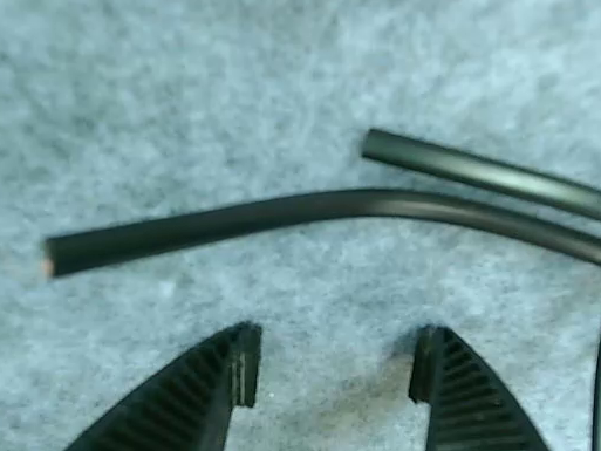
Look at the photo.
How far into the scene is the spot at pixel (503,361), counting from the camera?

It's 18.0cm away.

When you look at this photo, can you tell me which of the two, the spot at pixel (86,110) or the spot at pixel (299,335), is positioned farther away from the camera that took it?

It's the spot at pixel (299,335).

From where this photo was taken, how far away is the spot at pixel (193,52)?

Roughly 13.3cm from the viewpoint.

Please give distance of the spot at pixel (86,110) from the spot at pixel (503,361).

Roughly 15.2cm.

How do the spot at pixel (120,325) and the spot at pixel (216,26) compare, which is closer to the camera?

The spot at pixel (216,26) is closer to the camera.

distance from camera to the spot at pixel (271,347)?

Estimated at 17.2cm.

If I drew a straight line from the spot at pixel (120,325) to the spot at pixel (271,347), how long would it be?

Roughly 4.9cm.

